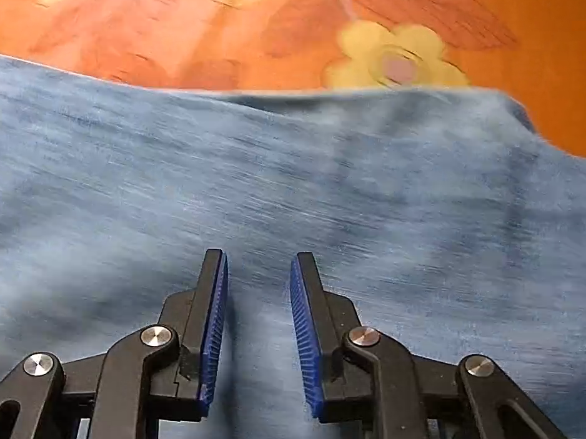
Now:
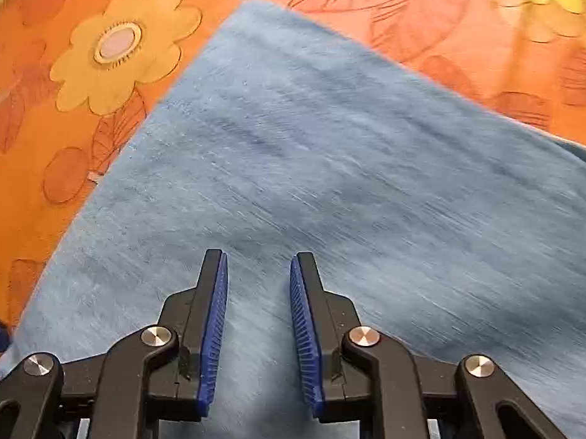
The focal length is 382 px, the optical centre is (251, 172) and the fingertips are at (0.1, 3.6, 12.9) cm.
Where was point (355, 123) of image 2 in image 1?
[32, 132]
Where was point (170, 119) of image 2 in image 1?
out of view
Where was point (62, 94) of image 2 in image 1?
out of view
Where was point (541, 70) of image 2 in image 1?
[241, 32]
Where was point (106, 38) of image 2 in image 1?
out of view
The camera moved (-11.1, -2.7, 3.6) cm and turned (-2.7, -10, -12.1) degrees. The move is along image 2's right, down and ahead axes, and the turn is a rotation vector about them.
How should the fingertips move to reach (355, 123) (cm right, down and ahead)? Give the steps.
Match in image 1: (32, 132)
Lens distortion: too large to triangulate
Estimated depth: about 15.6 cm
Right of the camera: about 4.4 cm
Down from the camera: about -2.1 cm
From the fingertips = (right, down, depth) - fingertips = (4.4, -2.1, 15.6) - (0.1, 3.6, 12.9) = (4.3, -5.7, 2.7) cm
Between the fingers? no
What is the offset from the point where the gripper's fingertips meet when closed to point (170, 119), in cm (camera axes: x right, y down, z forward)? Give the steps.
Match in image 1: out of view, so can't triangulate
Estimated depth: about 17.8 cm
Right of the camera = (x - centre x) * depth / focal length = (170 - 251) * 17.8 / 382 = -3.8 cm
Down from the camera = (y - centre y) * depth / focal length = (119 - 172) * 17.8 / 382 = -2.5 cm
From the fingertips = (right, down, depth) - fingertips = (-3.8, -2.5, 17.8) - (0.1, 3.6, 12.9) = (-3.9, -6.1, 4.9) cm
Between the fingers? no
